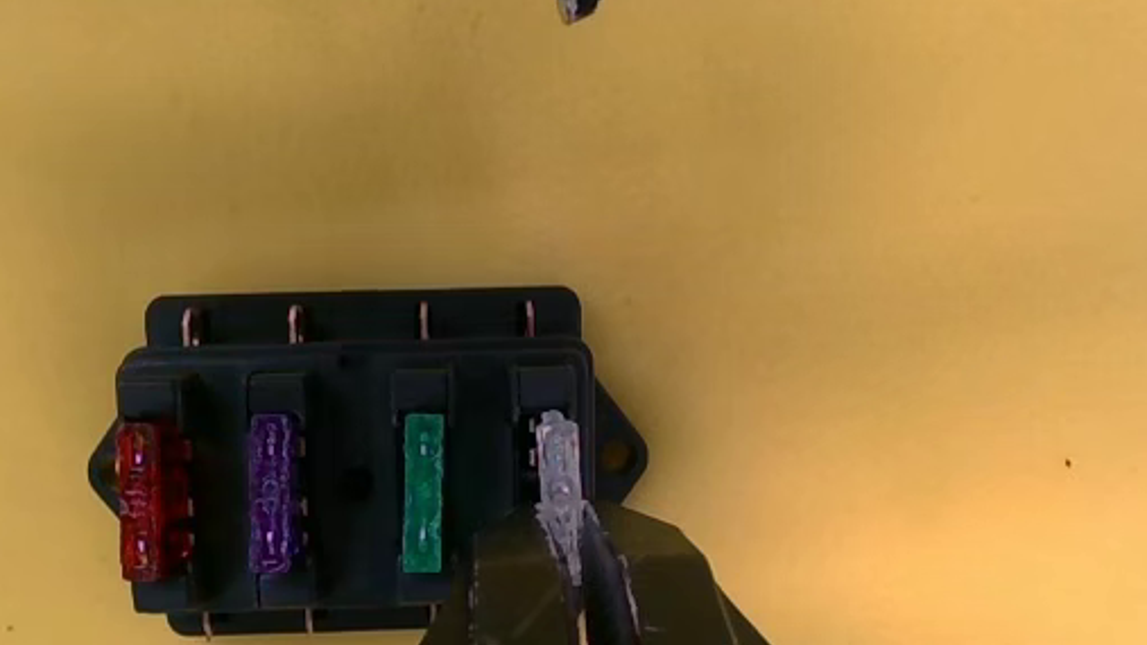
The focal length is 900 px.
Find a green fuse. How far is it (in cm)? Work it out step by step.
Location: (424, 428)
Edges: (421, 571), (424, 415)
Span in the image = sqrt((424 - 421)**2 + (571 - 415)**2) = 156 px
Physical span ~ 2.0 cm
Distance from the camera = focal length * physical span / span in the image = 900 * 2.0 / 156 = 11.5 cm
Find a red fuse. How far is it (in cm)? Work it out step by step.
Location: (152, 453)
Edges: (151, 423), (157, 581)
Span in the image = sqrt((157 - 151)**2 + (581 - 423)**2) = 158 px
Physical span ~ 2.0 cm
Distance from the camera = focal length * physical span / span in the image = 900 * 2.0 / 158 = 11.4 cm
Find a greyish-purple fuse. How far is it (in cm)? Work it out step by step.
Location: (272, 431)
Edges: (274, 415), (274, 573)
Span in the image = 573 - 415 = 158 px
Physical span ~ 2.0 cm
Distance from the camera = focal length * physical span / span in the image = 900 * 2.0 / 158 = 11.4 cm
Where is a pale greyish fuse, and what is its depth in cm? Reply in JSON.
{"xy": [559, 442], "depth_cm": 10.8}
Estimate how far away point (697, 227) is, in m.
0.135
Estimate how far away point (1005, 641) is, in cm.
13.3
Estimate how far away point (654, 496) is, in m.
0.136
